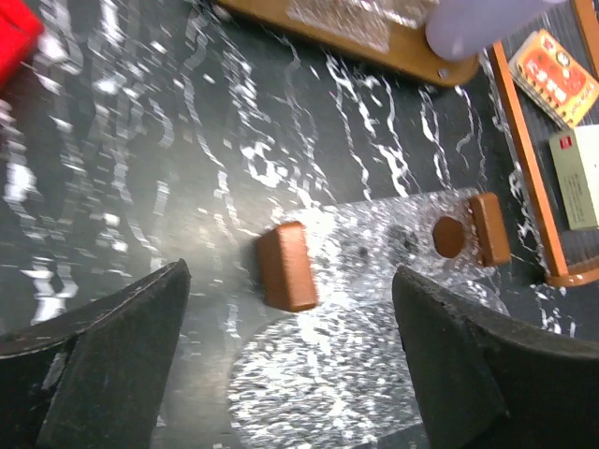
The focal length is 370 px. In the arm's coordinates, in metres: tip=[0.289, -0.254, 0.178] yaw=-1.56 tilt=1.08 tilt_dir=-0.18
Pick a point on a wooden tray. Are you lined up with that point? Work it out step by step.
Wooden tray: at (410, 55)
Going straight down, the gripper lands at: (227, 282)
Gap right in the image ≈ 0.165 m
Gap up in the image ≈ 0.221 m
Image right, in the arm's axes = (cos(yaw), sin(yaw)) = (cos(-1.56), sin(-1.56)) = (0.011, -1.000)
Image up, in the arm's axes = (-sin(yaw), cos(yaw)) = (1.000, 0.011)
Move = gap right × image right + gap up × image up = 0.165 × (0.011, -1.000) + 0.221 × (1.000, 0.011) = (0.223, -0.163) m
Goal = tip + move = (0.289, -0.254) + (0.223, -0.163) = (0.512, -0.417) m
Distance to move = √(0.223² + (-0.163)²) = 0.276 m
Lined up (within 0.02 m)? 0.276 ≥ 0.02, so no
